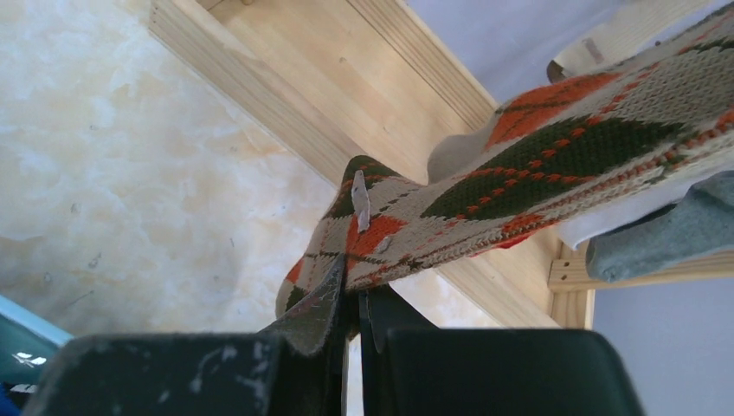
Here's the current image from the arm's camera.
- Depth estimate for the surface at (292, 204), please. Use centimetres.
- 34 centimetres
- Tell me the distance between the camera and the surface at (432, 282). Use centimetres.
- 41 centimetres
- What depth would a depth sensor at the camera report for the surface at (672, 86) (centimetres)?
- 8 centimetres
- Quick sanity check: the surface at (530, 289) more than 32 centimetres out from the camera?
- yes
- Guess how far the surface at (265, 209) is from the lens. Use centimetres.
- 33 centimetres
